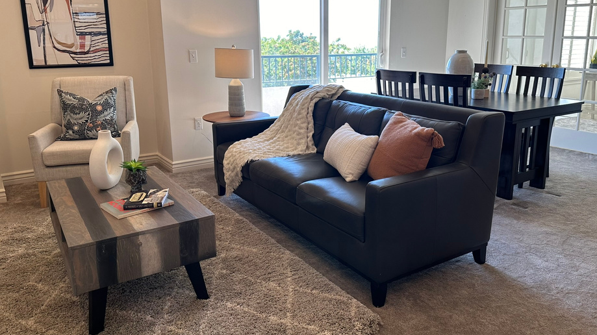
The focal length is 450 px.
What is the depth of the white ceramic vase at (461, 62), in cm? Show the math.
Edges: (446, 64), (474, 64)
Real size ≈ 23.9 cm
Size in pixels = 474 - 446 = 28 px
Depth = focal length * real size / size in pixels = 450 * 23.9 / 28 = 384.1 cm
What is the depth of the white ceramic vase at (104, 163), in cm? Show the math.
Edges: (106, 130), (106, 189)
Real size ≈ 32.3 cm
Size in pixels = 189 - 130 = 59 px
Depth = focal length * real size / size in pixels = 450 * 32.3 / 59 = 246.4 cm
